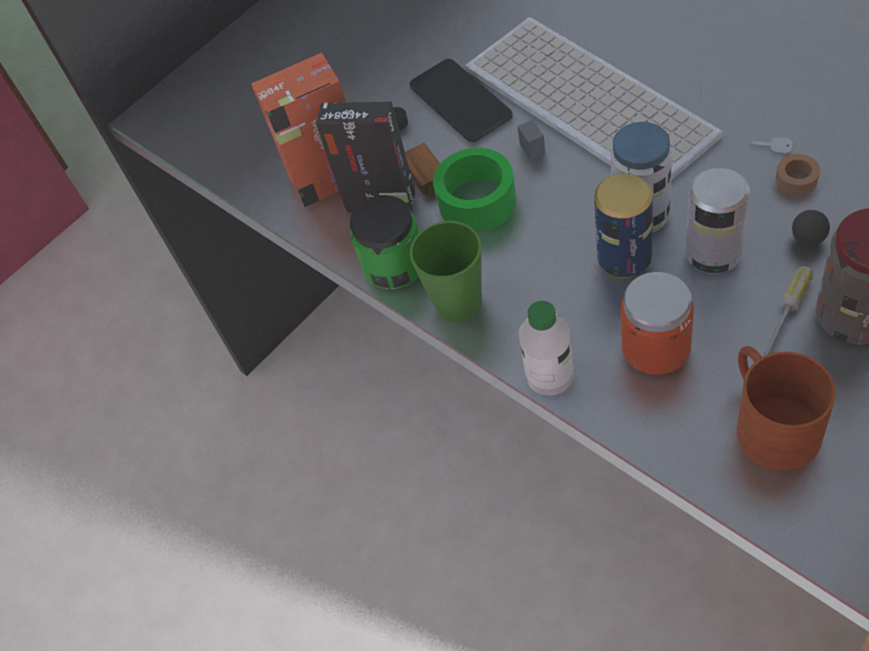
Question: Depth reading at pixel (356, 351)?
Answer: Approx. 7.1 ft

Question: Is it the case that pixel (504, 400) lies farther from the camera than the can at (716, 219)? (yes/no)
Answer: Yes

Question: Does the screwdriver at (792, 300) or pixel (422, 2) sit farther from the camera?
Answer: Pixel (422, 2)

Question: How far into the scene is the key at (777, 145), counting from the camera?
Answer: Approx. 4.5 ft

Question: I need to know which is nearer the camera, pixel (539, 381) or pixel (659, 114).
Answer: Pixel (539, 381)

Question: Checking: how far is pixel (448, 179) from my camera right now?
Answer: Approx. 4.6 ft

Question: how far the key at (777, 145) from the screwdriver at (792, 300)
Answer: Approx. 0.8 ft

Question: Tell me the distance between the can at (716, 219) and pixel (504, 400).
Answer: Approx. 3.0 ft

